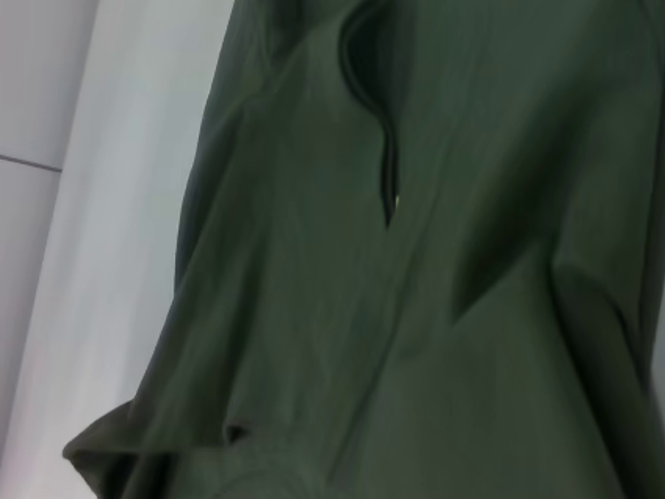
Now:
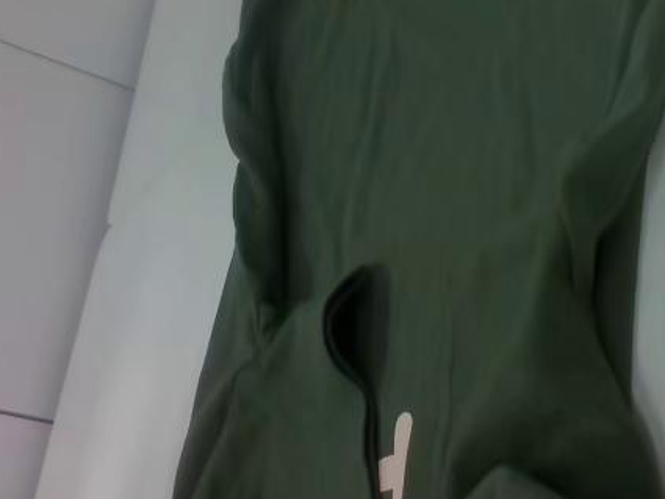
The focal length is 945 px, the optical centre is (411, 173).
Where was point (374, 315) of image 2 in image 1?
[398, 33]
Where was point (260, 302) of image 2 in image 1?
[270, 26]
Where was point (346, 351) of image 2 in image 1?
[365, 75]
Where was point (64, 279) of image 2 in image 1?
[66, 21]
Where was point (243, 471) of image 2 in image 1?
[251, 204]
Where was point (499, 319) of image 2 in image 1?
[551, 24]
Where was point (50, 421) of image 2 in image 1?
[59, 169]
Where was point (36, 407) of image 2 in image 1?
[46, 155]
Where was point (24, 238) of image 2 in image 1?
out of view
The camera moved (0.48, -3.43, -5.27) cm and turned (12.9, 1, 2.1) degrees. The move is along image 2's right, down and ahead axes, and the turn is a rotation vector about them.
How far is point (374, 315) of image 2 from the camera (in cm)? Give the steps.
In image 1: (398, 33)
Lens distortion: small
With the camera's turn undone = (398, 33) rotated by (-12.9, -1, -2.1) degrees = (380, 248)
Parallax in y = 248 - 315 = -67 px
Pixels from centre = 248 - 173 = 75 px
Depth = (focal length * move down - pixels from centre * move ahead) / parallax = (945 * (-3.43) - 75 * (-5.27)) / (-67) = (-3241.35 - (-395.25)) / (-67) = -2846.1 / (-67) = 42.5 cm
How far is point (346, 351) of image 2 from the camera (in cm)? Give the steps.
In image 1: (365, 75)
Lens distortion: small
With the camera's turn undone = (365, 75) rotated by (-12.9, -1, -2.1) degrees = (349, 291)
Parallax in y = 291 - 351 = -60 px
Pixels from centre = 291 - 173 = 118 px
Depth = (focal length * move down - pixels from centre * move ahead) / parallax = (945 * (-3.43) - 118 * (-5.27)) / (-60) = (-3241.35 - (-621.86)) / (-60) = -2619.49 / (-60) = 43.7 cm
